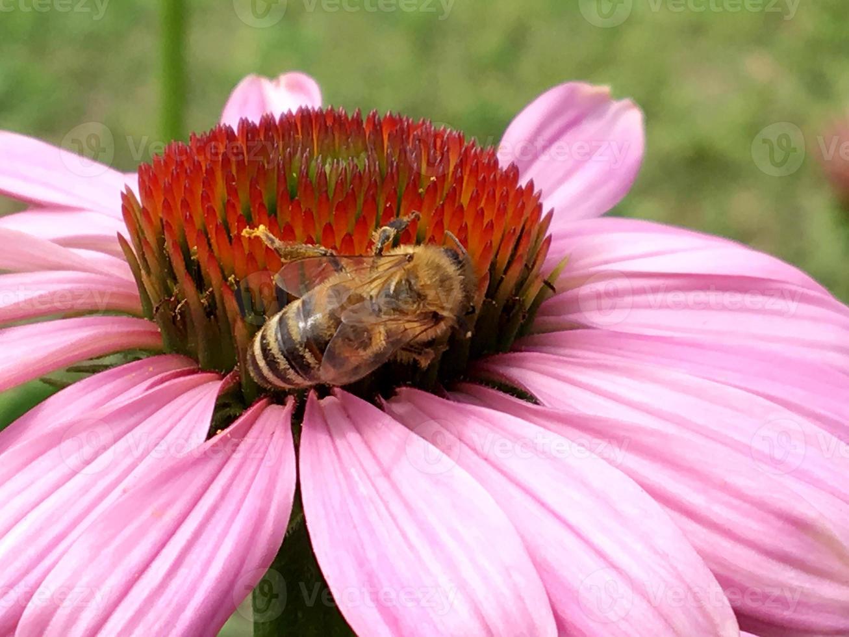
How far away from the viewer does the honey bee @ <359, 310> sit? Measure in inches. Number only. 3
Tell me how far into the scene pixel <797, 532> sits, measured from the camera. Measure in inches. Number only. 3
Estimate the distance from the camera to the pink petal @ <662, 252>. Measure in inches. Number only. 4
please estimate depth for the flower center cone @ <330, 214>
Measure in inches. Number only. 3
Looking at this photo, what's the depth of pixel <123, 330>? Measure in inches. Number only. 3
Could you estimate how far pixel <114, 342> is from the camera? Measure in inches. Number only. 3
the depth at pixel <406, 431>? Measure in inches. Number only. 3
